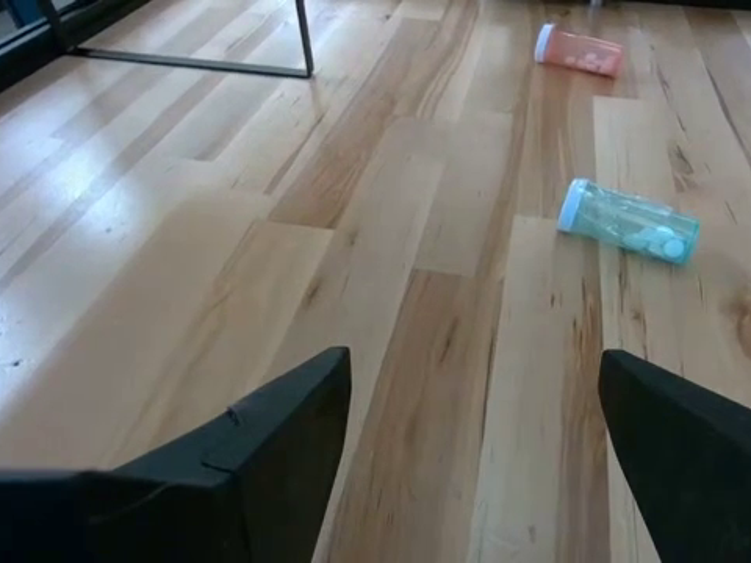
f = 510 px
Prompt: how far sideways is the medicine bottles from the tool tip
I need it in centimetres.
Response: Estimate: 8.0 cm to the right.

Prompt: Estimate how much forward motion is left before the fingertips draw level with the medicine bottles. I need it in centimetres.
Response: Approx. 14.0 cm.

